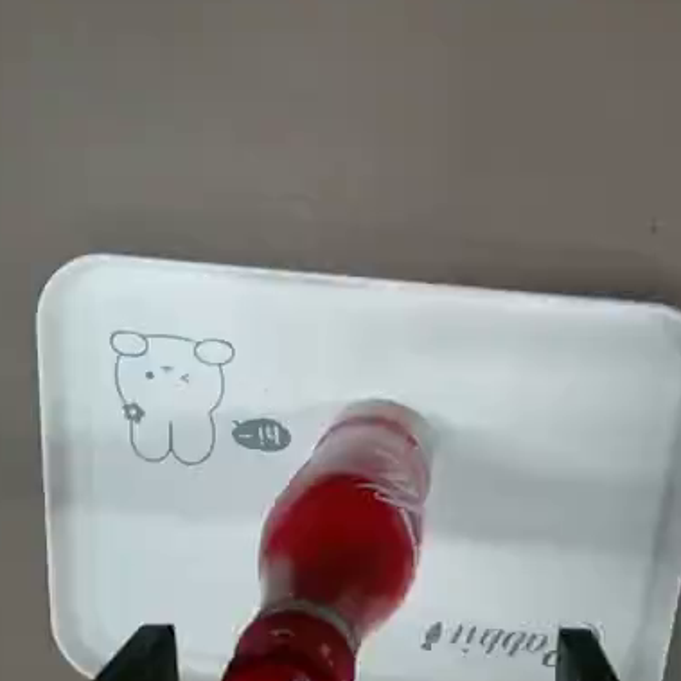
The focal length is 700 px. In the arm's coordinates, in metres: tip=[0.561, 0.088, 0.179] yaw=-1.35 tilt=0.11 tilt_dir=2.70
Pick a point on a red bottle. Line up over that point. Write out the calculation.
Red bottle: pixel (342, 527)
Going straight down, the gripper lands at: (393, 551)
Gap right in the image ≈ -0.015 m
Gap up in the image ≈ 0.008 m
Image right, in the arm's axes = (cos(yaw), sin(yaw)) = (cos(-1.35), sin(-1.35)) = (0.219, -0.976)
Image up, in the arm's axes = (-sin(yaw), cos(yaw)) = (0.976, 0.219)
Move = gap right × image right + gap up × image up = -0.015 × (0.219, -0.976) + 0.008 × (0.976, 0.219) = (0.005, 0.016) m
Goal = tip + move = (0.561, 0.088) + (0.005, 0.016) = (0.566, 0.104) m
Distance to move = √(0.005² + 0.016²) = 0.017 m
Lined up to begin with (within 0.02 m)? 0.017 < 0.02, so yes
